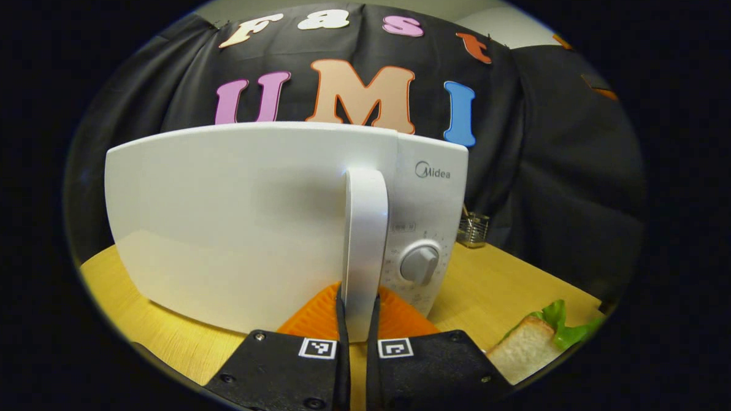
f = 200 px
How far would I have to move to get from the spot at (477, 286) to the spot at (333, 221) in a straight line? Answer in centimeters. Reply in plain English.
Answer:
Between the spot at (477, 286) and the spot at (333, 221), the distance is 34.1 centimeters.
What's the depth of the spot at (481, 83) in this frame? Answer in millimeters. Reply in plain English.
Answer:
The spot at (481, 83) lies at roughly 567 millimeters from the camera.
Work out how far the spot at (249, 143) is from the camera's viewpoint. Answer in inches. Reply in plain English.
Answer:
The camera is separated from the spot at (249, 143) by 4.0 inches.
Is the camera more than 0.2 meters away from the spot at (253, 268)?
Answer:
no
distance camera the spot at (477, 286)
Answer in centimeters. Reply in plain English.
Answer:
The range from the camera to the spot at (477, 286) is 30.4 centimeters.
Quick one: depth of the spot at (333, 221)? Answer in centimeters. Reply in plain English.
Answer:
The camera is separated from the spot at (333, 221) by 12.5 centimeters.
